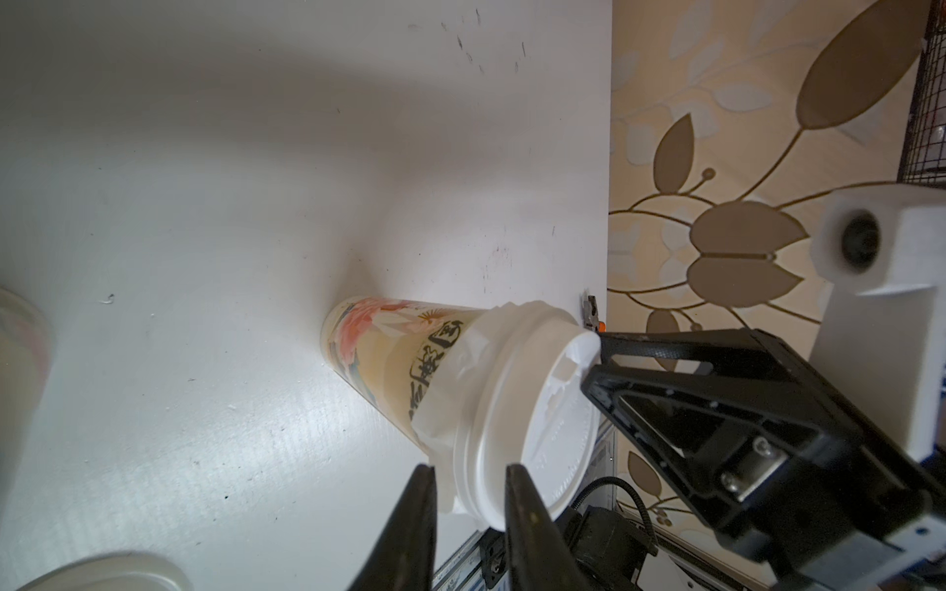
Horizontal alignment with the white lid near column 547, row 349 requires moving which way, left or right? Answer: right
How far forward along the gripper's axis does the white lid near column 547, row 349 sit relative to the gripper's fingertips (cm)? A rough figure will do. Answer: The white lid near column 547, row 349 is 4 centimetres ahead.
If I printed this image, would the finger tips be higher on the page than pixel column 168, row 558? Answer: Yes.
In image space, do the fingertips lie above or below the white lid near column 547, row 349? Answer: In the 2D image, the fingertips are below the white lid near column 547, row 349.
